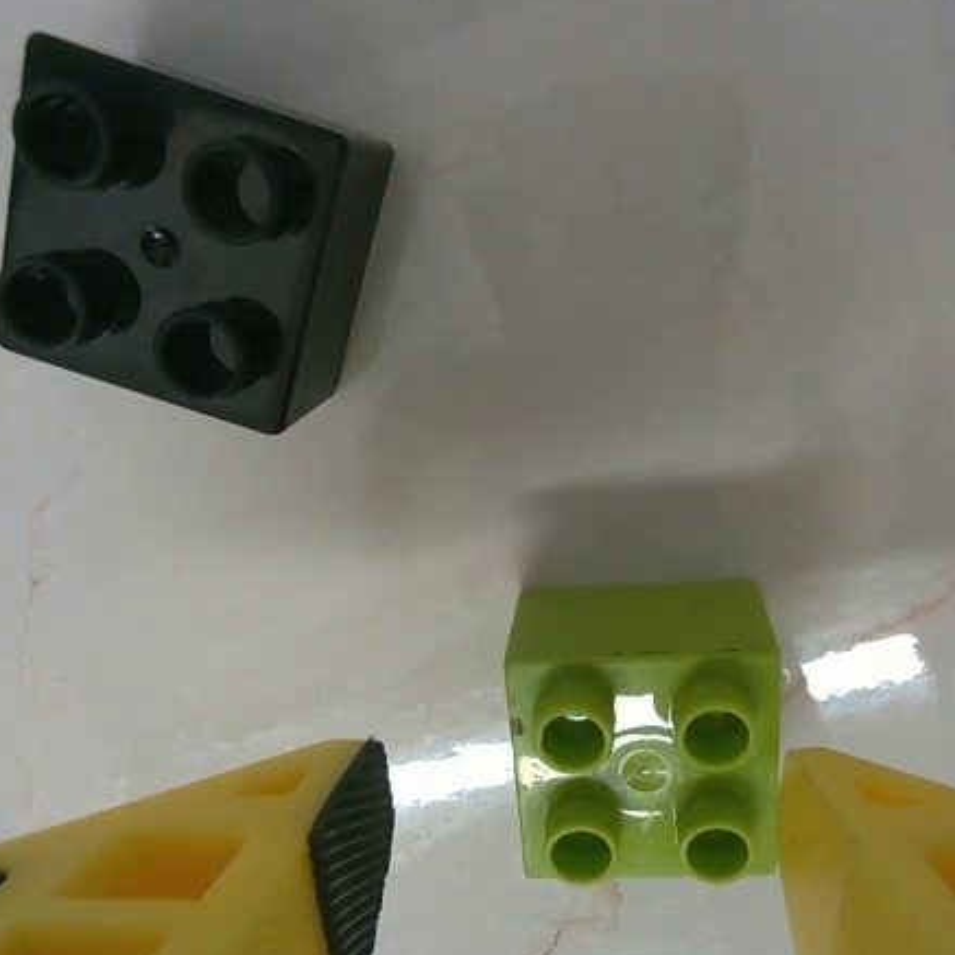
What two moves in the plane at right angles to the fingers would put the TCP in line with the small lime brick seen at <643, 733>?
right: 0.3 in, up: 0.1 in
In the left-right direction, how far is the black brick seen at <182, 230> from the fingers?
left: 1.6 in
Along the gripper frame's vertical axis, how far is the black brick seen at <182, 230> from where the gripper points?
up: 2.2 in
